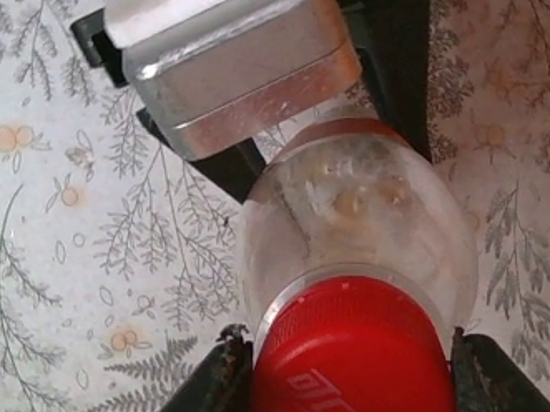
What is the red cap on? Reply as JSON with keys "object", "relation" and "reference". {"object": "red cap", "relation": "on", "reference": "clear bottle"}
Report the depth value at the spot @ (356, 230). It's 0.119 m away.
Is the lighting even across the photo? No, dimmer on the right
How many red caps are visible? one
